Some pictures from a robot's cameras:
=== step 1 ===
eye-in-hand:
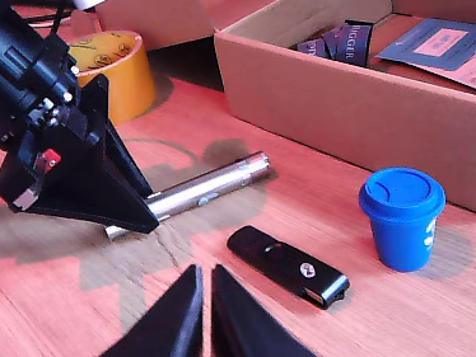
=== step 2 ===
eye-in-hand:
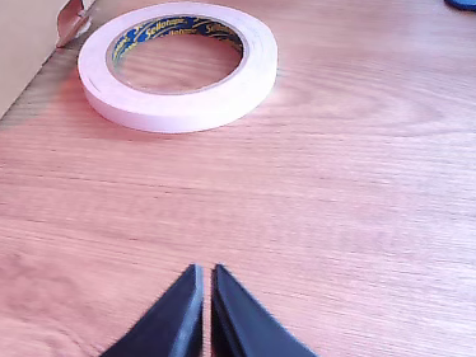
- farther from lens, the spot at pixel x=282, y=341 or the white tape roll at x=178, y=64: white tape roll at x=178, y=64
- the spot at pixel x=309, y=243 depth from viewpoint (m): 0.246
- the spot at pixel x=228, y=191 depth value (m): 0.266
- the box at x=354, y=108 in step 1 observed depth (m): 0.334
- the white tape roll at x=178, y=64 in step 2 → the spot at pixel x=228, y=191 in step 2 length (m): 0.107
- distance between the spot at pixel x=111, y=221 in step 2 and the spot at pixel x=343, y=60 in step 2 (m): 0.169
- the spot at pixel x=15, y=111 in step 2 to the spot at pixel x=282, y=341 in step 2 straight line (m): 0.256
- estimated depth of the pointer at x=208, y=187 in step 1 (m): 0.354
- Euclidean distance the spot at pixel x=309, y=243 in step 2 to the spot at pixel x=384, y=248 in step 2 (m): 0.030
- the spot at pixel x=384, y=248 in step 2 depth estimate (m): 0.244
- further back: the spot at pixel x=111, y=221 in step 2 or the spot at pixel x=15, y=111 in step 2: spot at pixel x=15, y=111 in step 2
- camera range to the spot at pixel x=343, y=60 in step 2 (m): 0.338
